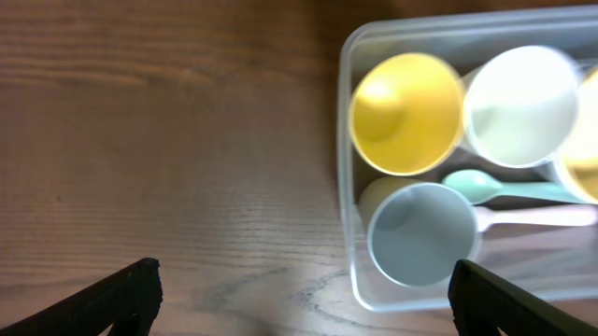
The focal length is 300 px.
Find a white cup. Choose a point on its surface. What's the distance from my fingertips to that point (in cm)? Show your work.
Where the fingertips would meet: pixel (298, 275), depth ≈ 9.5 cm
White cup: pixel (418, 215), depth ≈ 27.4 cm
Forward = object depth − fingertip depth = 27.4 − 9.5 = 17.9 cm
Right of the fingertips ≈ 10.6 cm
Down from the fingertips ≈ 0.9 cm
Distance = √(forward² + right² + down²) = √(17.9² + 10.6² + 0.9²) = 20.8 cm
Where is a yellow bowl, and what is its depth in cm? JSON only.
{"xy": [405, 113], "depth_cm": 26.0}
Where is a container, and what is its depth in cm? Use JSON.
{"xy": [543, 257], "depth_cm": 30.9}
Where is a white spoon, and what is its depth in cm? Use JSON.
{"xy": [576, 215], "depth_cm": 29.5}
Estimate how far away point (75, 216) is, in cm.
28.8
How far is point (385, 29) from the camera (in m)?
0.180
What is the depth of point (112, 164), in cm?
28.3
